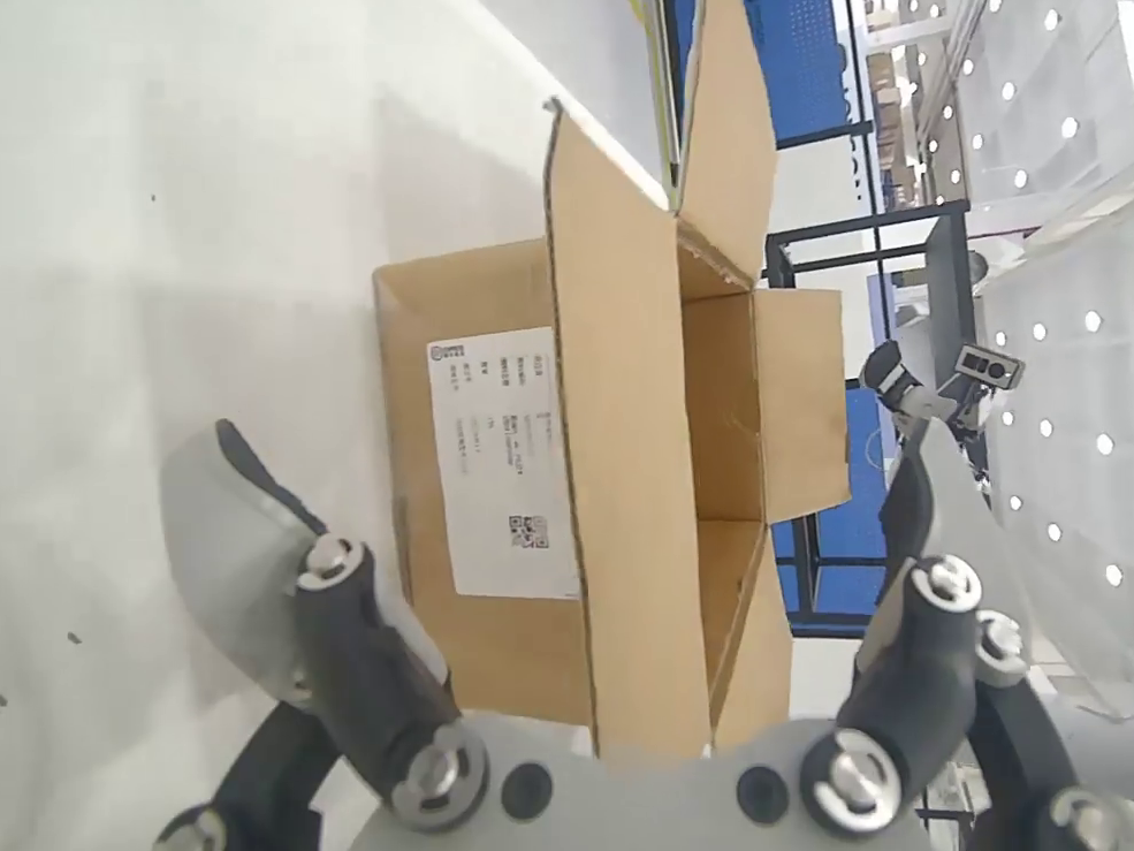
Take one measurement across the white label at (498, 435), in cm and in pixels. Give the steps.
Real span ≈ 12.3 cm
Opposite edges: (488, 335), (516, 596)
Span in pixels = √((516 - 488)² + (596 - 335)²) = 262 px
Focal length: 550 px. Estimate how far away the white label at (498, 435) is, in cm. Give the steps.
Depth = focal length × real span / span in pixels = 550 × 12.3 / 262 = 25.8 cm
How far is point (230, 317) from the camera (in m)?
0.205
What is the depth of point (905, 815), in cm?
5.5
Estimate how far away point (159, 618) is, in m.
0.172
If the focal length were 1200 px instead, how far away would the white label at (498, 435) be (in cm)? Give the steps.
Depth = focal length × real span / span in pixels = 1200 × 12.3 / 262 = 56.3 cm
